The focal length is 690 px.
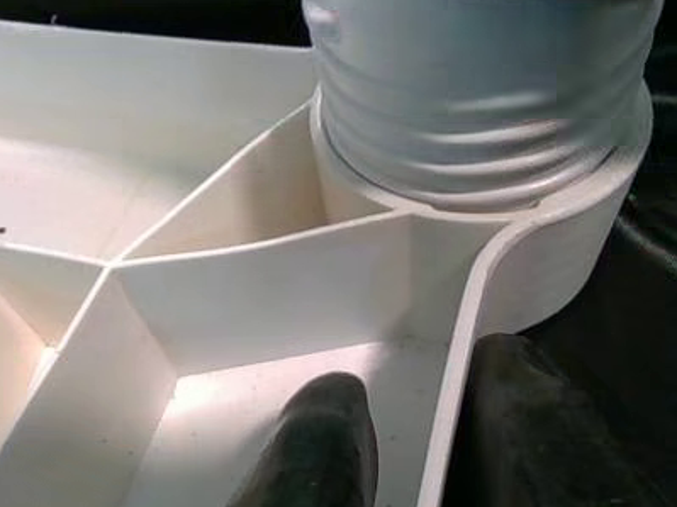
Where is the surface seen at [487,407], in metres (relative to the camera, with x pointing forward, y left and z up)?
(0.078, -0.017, -0.018)

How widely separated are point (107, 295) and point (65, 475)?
32 mm

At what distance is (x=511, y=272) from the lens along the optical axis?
10.2 centimetres

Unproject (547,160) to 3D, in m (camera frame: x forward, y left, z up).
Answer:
(0.096, -0.029, 0.013)

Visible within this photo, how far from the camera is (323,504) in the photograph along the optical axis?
0.063 m

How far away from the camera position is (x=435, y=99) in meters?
0.089

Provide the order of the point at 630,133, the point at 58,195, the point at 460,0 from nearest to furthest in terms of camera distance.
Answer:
the point at 460,0, the point at 630,133, the point at 58,195

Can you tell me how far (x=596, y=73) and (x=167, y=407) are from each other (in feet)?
0.320

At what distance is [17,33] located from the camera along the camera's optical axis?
0.168 metres

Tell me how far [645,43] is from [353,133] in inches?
1.60

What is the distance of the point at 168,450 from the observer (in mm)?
128

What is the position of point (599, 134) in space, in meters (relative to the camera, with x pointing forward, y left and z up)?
(0.097, -0.036, 0.016)

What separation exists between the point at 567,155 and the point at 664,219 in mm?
52

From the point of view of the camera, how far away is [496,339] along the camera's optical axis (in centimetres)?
9.1

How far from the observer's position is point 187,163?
0.560 feet

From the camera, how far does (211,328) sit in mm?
129

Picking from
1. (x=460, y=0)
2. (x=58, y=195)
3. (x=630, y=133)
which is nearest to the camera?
(x=460, y=0)

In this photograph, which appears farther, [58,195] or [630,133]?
[58,195]

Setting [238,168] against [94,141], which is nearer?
[238,168]

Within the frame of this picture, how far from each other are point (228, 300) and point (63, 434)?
0.035 metres

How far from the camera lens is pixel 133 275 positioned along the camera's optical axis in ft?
0.395

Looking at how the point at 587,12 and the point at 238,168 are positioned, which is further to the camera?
the point at 238,168
